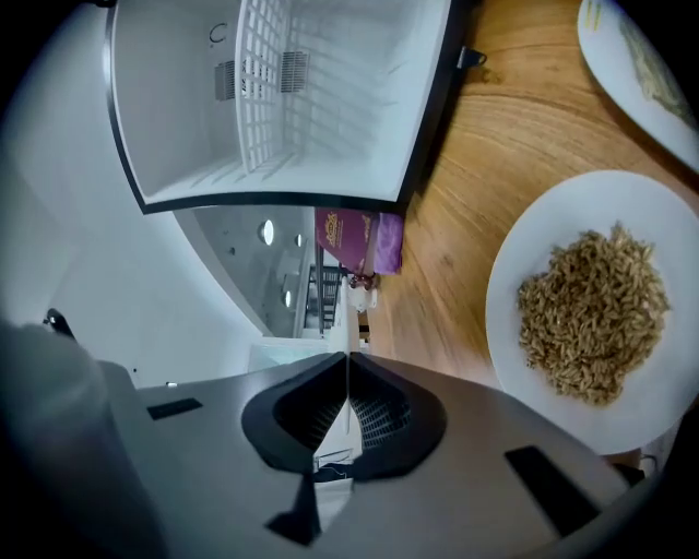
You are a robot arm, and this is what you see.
From the camera, how far is point (375, 294)? [inches]
Answer:
Roughly 16.9 in.
From point (209, 352), how far is point (304, 154)? [inches]
Answer:
It comes to 148.2 in.
Straight-line distance, point (431, 175) to point (462, 233)? [inches]
Answer:
Best guess: 4.2 in.
please estimate depth for point (462, 233)
[inches]
Answer:
Point (462, 233) sits about 6.0 in away.
How much distance separates the camera from point (209, 352)? [inches]
Answer:
Depth: 95.1 in.
whats closer to the camera point (304, 154) or point (431, 175)
Answer:
Closer: point (431, 175)
Depth estimate for point (279, 181), please. [inches]
Answer:
It's about 7.6 in away.
